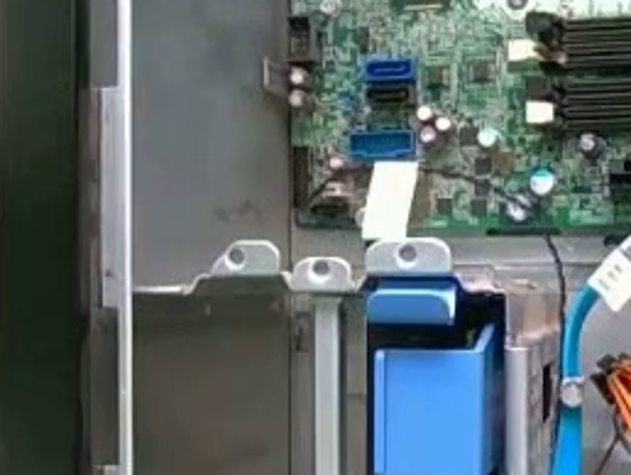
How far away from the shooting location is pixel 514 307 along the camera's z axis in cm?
20.3

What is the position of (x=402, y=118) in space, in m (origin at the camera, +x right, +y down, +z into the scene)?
(0.030, -0.041, 0.335)

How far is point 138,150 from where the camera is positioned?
0.26 metres

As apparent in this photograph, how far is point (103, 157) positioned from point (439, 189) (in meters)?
0.15

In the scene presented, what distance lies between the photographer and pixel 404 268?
188 millimetres

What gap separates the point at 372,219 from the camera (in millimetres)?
275

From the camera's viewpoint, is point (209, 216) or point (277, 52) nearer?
point (209, 216)

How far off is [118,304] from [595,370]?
0.598 feet

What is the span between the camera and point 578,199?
315 millimetres

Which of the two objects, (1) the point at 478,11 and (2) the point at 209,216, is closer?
(2) the point at 209,216

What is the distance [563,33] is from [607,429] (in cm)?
13.3

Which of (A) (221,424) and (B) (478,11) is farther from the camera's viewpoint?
(B) (478,11)

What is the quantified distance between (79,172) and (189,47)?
0.319ft

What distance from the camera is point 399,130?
1.084ft

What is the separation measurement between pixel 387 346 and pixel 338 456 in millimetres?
25

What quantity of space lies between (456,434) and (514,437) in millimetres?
14

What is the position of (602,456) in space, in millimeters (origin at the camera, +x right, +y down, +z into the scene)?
(98, 74, 317)

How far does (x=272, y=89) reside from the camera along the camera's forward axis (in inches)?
13.22

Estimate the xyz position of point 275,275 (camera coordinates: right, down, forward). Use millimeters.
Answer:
(-8, 8, 199)

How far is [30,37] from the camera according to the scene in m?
0.20

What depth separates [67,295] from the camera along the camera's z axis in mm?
196
